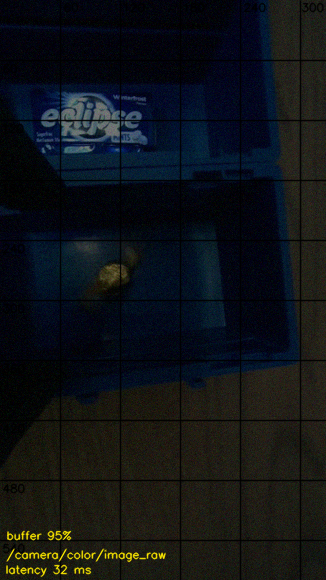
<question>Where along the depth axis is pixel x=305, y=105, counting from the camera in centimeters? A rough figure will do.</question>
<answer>Measured from the camera, pixel x=305, y=105 is 24 cm away.</answer>
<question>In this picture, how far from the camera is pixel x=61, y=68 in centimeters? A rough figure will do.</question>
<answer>The camera is separated from pixel x=61, y=68 by 19 cm.</answer>
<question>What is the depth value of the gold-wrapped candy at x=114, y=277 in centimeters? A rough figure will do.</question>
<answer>The gold-wrapped candy at x=114, y=277 has a depth from the camera of 19 cm.</answer>
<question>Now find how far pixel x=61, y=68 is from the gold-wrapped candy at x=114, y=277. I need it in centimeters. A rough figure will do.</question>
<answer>Measured in 3D, the distance from the gold-wrapped candy at x=114, y=277 to pixel x=61, y=68 is 14 cm.</answer>
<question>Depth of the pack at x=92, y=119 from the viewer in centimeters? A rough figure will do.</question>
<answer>The camera sees the pack at x=92, y=119 at a depth of 18 cm.</answer>
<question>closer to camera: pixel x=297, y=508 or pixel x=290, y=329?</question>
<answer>Between pixel x=297, y=508 and pixel x=290, y=329, the one closer to the camera is pixel x=290, y=329.</answer>
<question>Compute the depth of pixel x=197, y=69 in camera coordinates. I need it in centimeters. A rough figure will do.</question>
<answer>The distance between the camera and pixel x=197, y=69 comes out to 20 cm.</answer>
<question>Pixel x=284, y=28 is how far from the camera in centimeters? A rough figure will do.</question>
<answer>Seen from the camera, pixel x=284, y=28 lies at a depth of 23 cm.</answer>
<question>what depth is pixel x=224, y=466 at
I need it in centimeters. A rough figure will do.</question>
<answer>Pixel x=224, y=466 appears at a camera distance of 23 cm.</answer>
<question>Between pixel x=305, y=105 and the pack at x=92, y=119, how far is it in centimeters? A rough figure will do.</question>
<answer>Between the pack at x=92, y=119 and pixel x=305, y=105, the distance is 17 cm.</answer>
